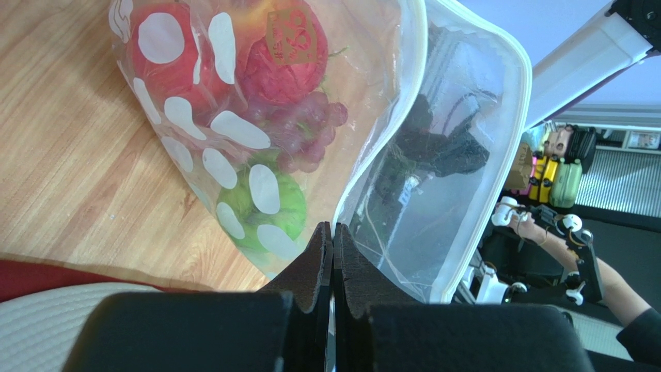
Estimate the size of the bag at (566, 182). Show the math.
Real size ≈ 49.5 cm
Edges: (560, 207), (571, 163)
Size in the image = √((571 − 560)² + (207 − 163)²) = 45 px
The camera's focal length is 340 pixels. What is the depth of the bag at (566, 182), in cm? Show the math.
Depth = focal length × real size ÷ size in the image = 340 × 49.5 ÷ 45 = 374.0 cm
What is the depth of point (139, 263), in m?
0.277
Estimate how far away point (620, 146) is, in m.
3.772
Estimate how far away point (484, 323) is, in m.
0.032
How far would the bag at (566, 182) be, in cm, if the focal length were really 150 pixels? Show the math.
Depth = focal length × real size ÷ size in the image = 150 × 49.5 ÷ 45 = 165.0 cm
